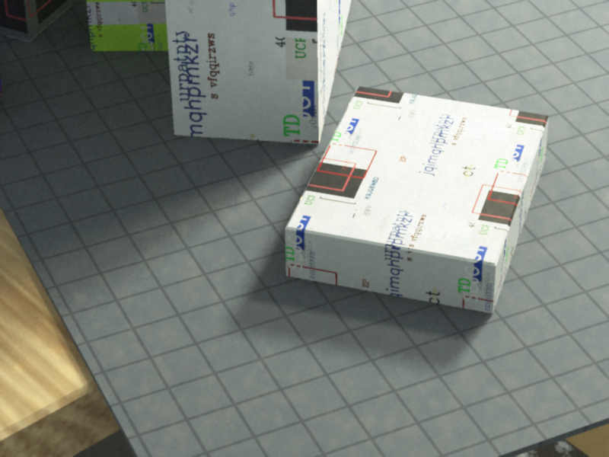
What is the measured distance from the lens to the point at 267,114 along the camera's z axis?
0.688 m

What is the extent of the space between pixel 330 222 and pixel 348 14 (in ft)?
0.582

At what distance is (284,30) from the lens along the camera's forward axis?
0.664 m

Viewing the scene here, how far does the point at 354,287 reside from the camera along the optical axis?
624 mm

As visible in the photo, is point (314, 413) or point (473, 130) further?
point (473, 130)

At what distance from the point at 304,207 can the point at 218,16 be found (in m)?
0.087

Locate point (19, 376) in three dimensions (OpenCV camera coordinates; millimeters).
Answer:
(-95, 49, 595)

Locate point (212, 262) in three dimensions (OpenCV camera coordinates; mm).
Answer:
(-33, 12, 638)

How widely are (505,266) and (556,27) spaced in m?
0.173

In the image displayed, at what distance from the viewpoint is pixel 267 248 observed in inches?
25.33

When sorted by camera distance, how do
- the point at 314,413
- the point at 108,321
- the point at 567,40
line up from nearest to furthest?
the point at 314,413, the point at 108,321, the point at 567,40

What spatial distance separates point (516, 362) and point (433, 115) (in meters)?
0.117

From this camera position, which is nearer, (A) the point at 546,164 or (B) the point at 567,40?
(A) the point at 546,164

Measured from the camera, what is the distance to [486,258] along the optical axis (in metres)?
0.601

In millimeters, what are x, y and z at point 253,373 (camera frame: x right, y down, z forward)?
(-17, 48, 591)

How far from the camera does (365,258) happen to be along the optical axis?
0.614 m

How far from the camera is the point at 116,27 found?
74.3cm

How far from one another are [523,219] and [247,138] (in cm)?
11.6

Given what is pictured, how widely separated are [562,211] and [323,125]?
4.12 inches

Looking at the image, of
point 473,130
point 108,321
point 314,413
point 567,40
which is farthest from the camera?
point 567,40

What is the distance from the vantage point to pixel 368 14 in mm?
772

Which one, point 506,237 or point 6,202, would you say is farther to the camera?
point 6,202

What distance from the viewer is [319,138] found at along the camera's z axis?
0.693 metres
